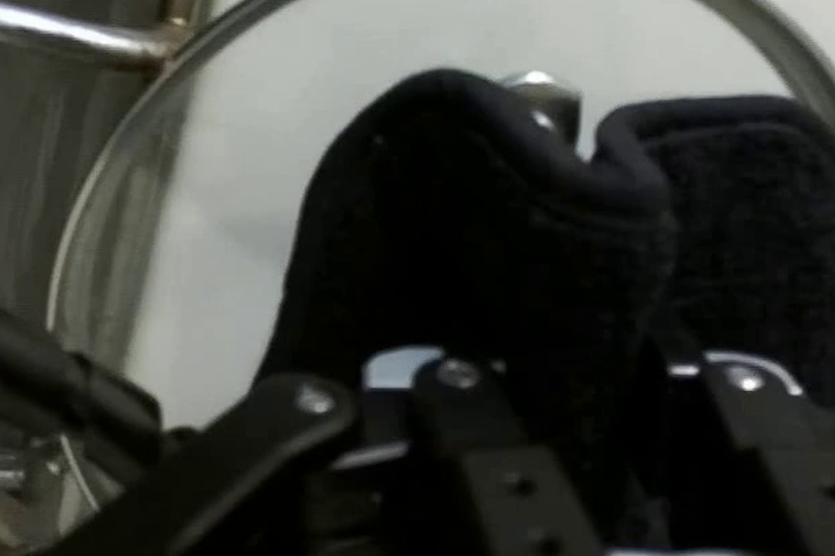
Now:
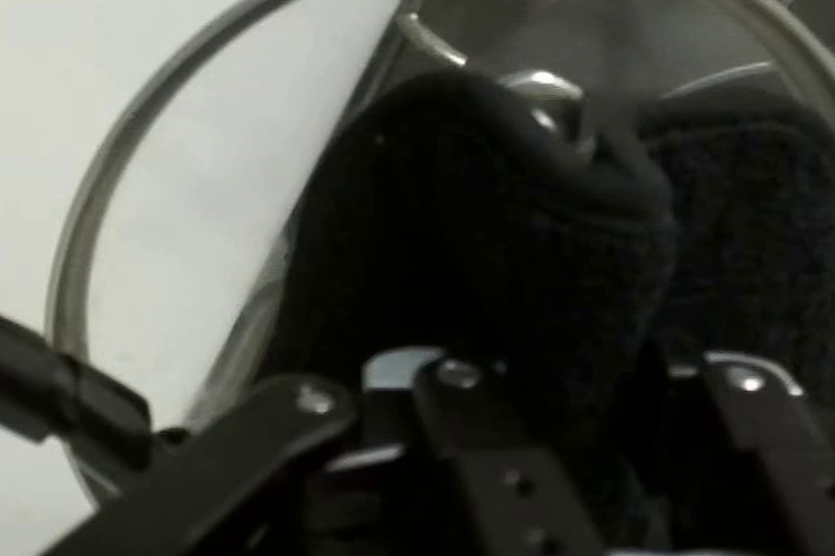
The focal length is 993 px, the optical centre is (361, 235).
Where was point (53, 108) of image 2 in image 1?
hidden
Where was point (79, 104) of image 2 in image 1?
hidden
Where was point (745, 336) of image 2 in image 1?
moved
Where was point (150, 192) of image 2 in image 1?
hidden
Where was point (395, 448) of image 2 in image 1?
on the gripper
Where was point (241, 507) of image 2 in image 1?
on the gripper
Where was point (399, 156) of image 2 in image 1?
moved
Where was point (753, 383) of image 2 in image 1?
on the gripper
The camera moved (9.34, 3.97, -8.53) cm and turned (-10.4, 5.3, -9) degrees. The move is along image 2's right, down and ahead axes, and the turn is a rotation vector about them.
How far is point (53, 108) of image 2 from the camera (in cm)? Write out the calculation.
Same point in image 1: hidden, so can't triangulate
Depth ≈ 33.4 cm
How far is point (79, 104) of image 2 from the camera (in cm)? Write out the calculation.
Same point in image 1: hidden, so can't triangulate
Depth ≈ 33.5 cm
